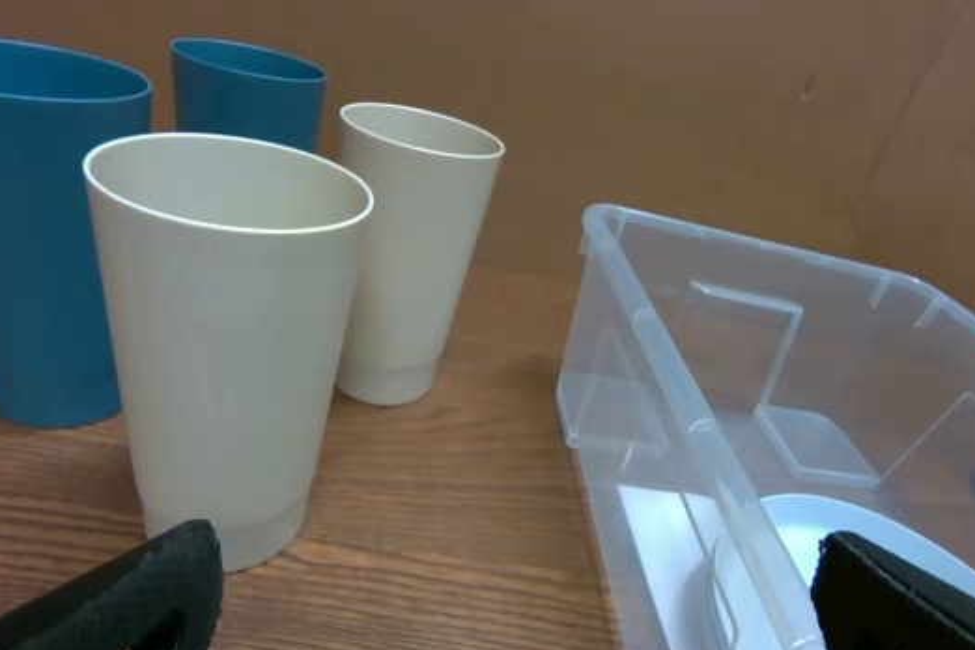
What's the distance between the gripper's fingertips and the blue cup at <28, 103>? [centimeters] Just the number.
25.2
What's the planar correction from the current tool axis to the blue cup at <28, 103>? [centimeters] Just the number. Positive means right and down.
-18.2, -5.3
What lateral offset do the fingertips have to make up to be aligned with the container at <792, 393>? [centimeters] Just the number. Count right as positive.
21.6
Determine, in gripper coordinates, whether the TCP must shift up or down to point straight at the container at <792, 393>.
down
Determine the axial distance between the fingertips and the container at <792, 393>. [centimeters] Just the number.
34.7
